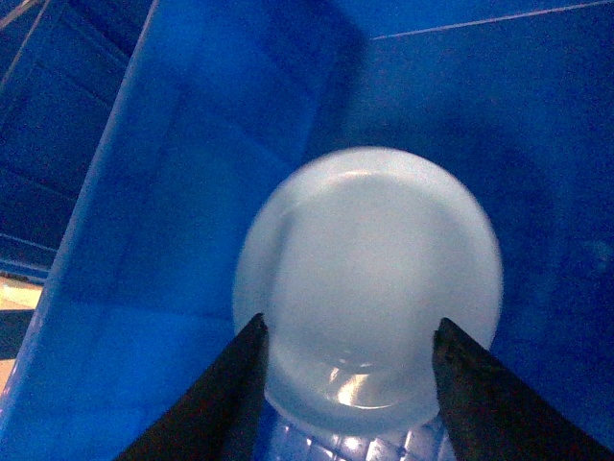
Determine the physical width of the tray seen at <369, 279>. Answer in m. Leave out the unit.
0.185
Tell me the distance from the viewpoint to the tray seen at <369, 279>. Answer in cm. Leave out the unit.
28.1
